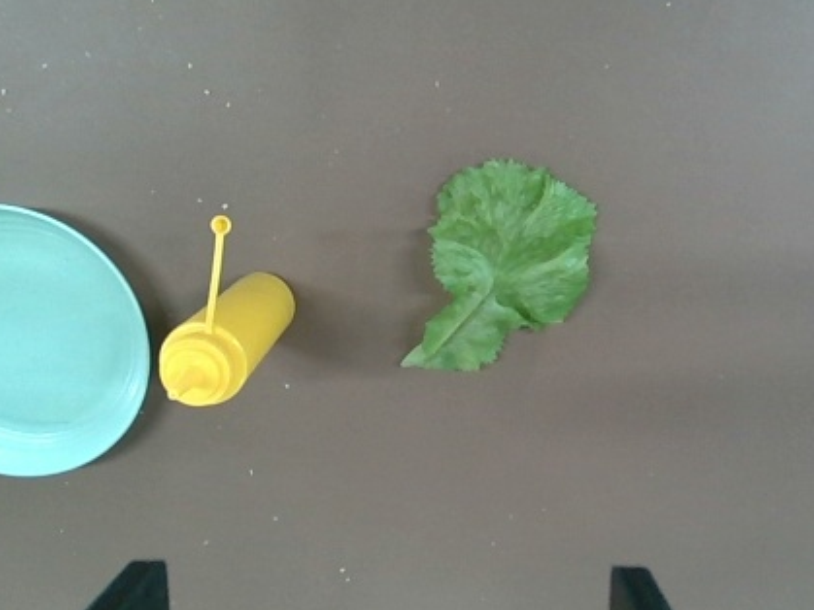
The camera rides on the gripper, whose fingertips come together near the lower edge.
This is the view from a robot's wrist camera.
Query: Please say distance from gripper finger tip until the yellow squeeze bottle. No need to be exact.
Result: 0.26 meters
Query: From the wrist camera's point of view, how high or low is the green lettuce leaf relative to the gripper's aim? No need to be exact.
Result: 0.07 meters up
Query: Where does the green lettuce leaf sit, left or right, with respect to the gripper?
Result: right
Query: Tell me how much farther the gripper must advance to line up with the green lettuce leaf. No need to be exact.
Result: 0.37 meters
